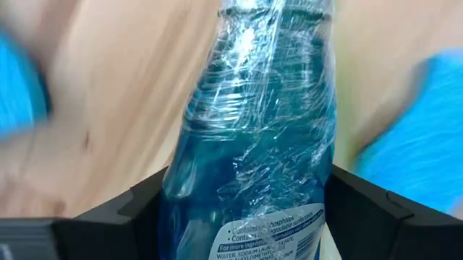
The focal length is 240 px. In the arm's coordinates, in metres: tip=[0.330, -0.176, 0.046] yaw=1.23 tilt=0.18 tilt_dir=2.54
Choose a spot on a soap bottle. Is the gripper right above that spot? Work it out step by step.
Soap bottle: pixel (253, 145)
Spot straight below the gripper: (254, 172)
Gap right in the picture ~ -0.006 m
Gap up in the picture ~ 0.022 m
Picture right, in the arm's axes = (cos(yaw), sin(yaw)) = (cos(1.23), sin(1.23)) = (0.334, 0.942)
Picture up, in the arm's axes = (-sin(yaw), cos(yaw)) = (-0.942, 0.334)
Move = gap right * picture right + gap up * picture up = -0.006 * (0.334, 0.942) + 0.022 * (-0.942, 0.334) = (-0.023, 0.002) m
Goal = tip + move = (0.330, -0.176) + (-0.023, 0.002) = (0.307, -0.174) m
Distance to move = sqrt((-0.023)**2 + 0.002**2) = 0.023 m
Lined up (within 0.02 m)? 0.023 >= 0.02, so no
